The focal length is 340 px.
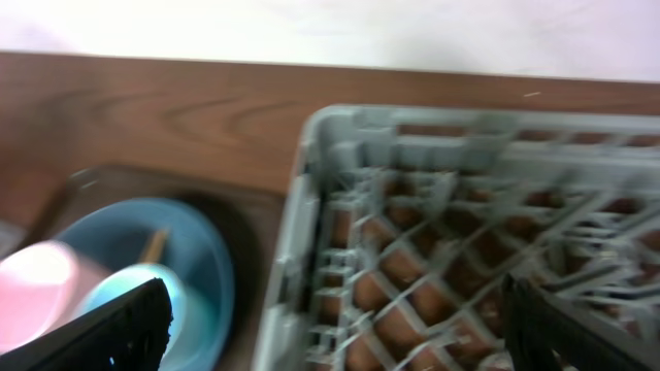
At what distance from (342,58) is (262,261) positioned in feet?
0.890

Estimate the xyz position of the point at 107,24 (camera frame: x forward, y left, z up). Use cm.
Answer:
(45.7, 30.2, 22.0)

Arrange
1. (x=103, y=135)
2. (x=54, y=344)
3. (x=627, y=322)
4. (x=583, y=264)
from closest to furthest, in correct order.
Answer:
1. (x=54, y=344)
2. (x=627, y=322)
3. (x=583, y=264)
4. (x=103, y=135)

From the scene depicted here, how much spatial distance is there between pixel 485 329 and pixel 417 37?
0.308 meters

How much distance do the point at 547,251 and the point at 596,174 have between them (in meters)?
0.078

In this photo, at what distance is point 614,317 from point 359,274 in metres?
0.199

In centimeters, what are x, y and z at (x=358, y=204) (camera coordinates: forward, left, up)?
(32.7, -3.1, -2.0)

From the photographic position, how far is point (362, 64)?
432 millimetres

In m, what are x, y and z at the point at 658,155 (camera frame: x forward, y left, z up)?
(0.263, -0.263, 0.023)

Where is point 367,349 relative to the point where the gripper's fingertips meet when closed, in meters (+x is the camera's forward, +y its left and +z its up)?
(0.178, -0.034, -0.101)

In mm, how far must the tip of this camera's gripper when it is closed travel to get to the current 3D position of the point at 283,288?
134

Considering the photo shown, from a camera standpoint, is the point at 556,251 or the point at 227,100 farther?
the point at 227,100

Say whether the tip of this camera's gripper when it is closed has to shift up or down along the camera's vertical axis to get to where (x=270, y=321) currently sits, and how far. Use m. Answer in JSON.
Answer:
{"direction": "down", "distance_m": 0.051}

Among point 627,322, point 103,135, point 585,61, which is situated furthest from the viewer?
point 103,135

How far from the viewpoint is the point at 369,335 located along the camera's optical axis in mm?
275

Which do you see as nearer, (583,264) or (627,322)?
(627,322)

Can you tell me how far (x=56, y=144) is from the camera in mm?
438

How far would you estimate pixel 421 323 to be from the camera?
276 millimetres

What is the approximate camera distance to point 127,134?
43.1 centimetres

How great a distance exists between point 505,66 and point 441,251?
246mm

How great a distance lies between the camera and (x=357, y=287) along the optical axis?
29.8 centimetres

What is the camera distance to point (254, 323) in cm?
30.1

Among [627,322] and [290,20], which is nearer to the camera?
[627,322]

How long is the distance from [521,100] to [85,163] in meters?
0.533

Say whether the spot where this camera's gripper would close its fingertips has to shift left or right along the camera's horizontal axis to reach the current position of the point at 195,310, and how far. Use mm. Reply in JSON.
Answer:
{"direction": "left", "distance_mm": 100}

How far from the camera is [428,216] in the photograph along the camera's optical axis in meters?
0.315

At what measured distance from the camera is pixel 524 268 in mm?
281
